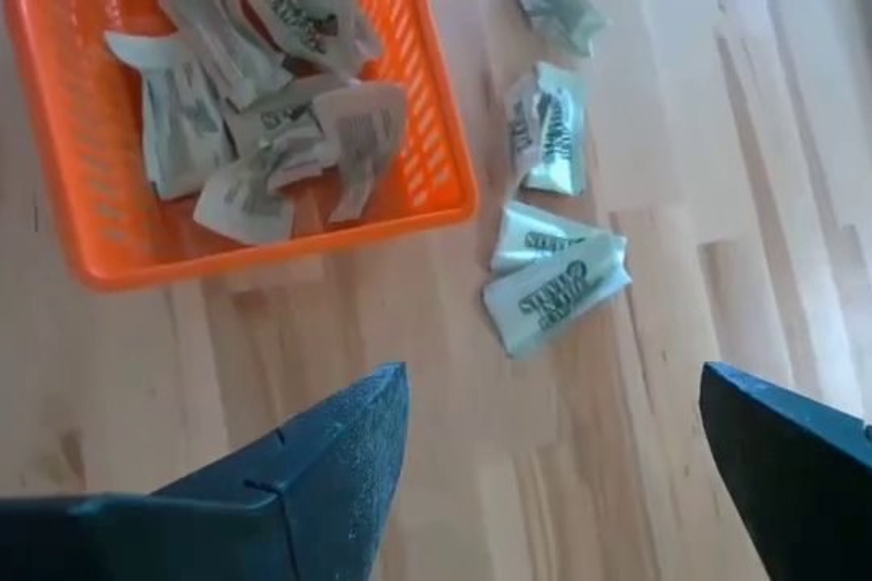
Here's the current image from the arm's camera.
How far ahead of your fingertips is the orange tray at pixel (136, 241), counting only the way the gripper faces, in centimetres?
6.4 cm
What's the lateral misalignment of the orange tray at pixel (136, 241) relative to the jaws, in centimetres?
Left by 12.9 cm
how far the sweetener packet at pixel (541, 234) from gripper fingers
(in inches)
5.2 in
